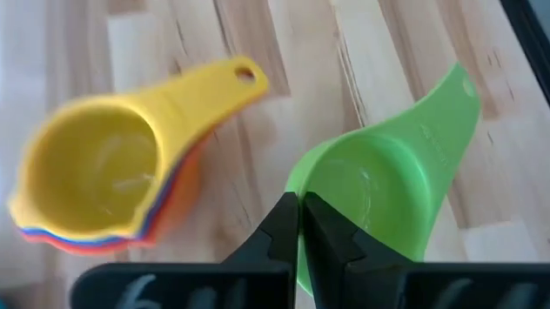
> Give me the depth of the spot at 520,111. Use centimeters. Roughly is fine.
20 centimeters.
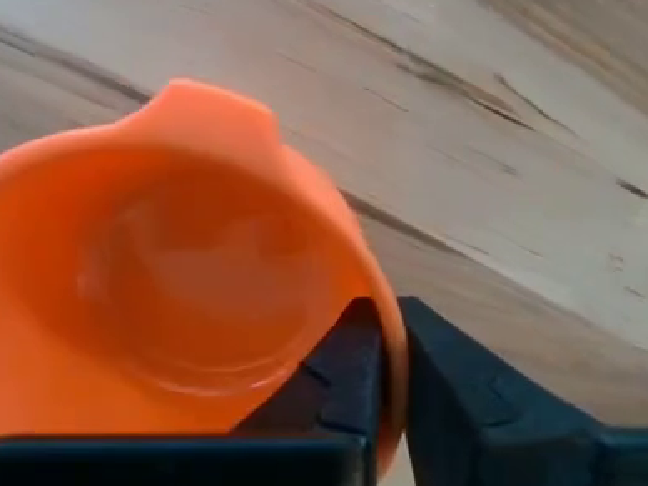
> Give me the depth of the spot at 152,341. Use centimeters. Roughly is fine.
14 centimeters.
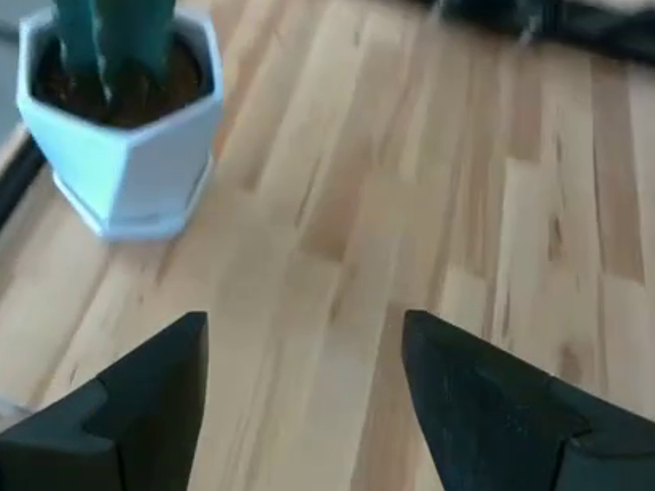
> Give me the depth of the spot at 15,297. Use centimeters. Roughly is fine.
37 centimeters.
